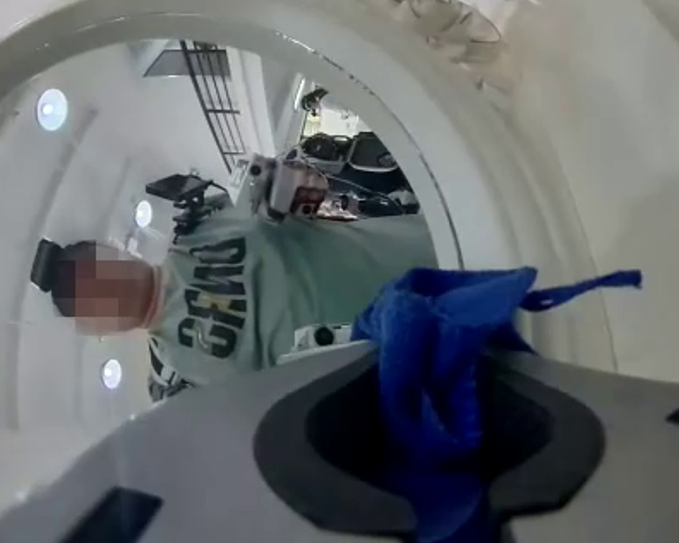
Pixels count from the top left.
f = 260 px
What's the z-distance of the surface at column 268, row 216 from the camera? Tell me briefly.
I'd estimate 0.416 m.
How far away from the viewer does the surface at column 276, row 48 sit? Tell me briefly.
Depth: 0.174 m.
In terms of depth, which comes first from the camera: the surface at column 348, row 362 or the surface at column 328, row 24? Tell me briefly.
Pretty sure it's the surface at column 348, row 362.
